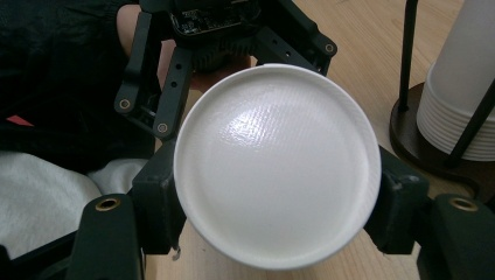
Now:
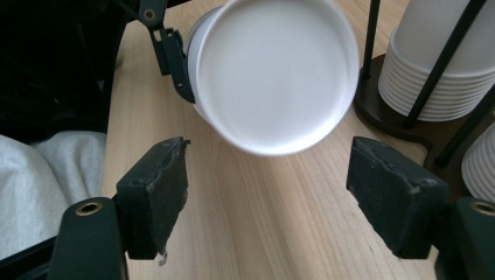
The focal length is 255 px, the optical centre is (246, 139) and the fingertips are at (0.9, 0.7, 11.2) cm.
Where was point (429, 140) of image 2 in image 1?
[476, 182]
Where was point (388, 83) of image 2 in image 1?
[426, 120]
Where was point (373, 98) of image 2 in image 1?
[410, 133]
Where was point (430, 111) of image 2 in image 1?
[475, 151]
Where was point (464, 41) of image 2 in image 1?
out of view
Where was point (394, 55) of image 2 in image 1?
[431, 94]
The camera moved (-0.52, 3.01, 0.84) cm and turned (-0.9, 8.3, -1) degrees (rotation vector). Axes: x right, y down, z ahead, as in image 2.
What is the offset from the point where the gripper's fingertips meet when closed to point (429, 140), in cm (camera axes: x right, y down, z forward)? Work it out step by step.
Same point in image 1: (476, 182)
Lens distortion: small
Corrected for the turn = (476, 182) rotated by (0.9, -8.3, 1) degrees = (415, 177)
Parallax in y = 177 − 140 = 37 px
Pixels from centre = 177 − 139 = 38 px
Depth = (focal length × move down − pixels from centre × move ahead) ÷ parallax = (255 × 3.01 − 38 × 0.84) ÷ 37 = (767.55 − 31.92) ÷ 37 = 735.63 ÷ 37 = 19.9 cm
Right of the camera = (x − centre x) × depth ÷ focal length = (429 − 246) × 19.9 ÷ 255 = 14.3 cm
Down from the camera = (y − centre y) × depth ÷ focal length = (140 − 139) × 19.9 ÷ 255 = 0.1 cm
From the fingertips = (right, down, depth) − fingertips = (14.3, 0.1, 19.9) − (0.9, 0.7, 11.2) = (13.4, -0.6, 8.7) cm
Between the fingers? no
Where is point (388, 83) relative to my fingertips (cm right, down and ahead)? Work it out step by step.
Same point in image 1: (426, 120)
Lens distortion: small
Corrected for the turn = (426, 120) rotated by (0.9, -8.3, 1) degrees = (376, 120)
Parallax in y = 120 − 83 = 37 px
Pixels from centre = 120 − 139 = -19 px
Depth = (focal length × move down − pixels from centre × move ahead) ÷ parallax = (255 × 3.01 − (-19) × 0.84) ÷ 37 = (767.55 − (-15.96)) ÷ 37 = 783.51 ÷ 37 = 21.2 cm
Right of the camera = (x − centre x) × depth ÷ focal length = (388 − 246) × 21.2 ÷ 255 = 11.8 cm
Down from the camera = (y − centre y) × depth ÷ focal length = (83 − 139) × 21.2 ÷ 255 = -4.7 cm
From the fingertips = (right, down, depth) − fingertips = (11.8, -4.7, 21.2) − (0.9, 0.7, 11.2) = (10.9, -5.4, 10.0) cm
Between the fingers? no
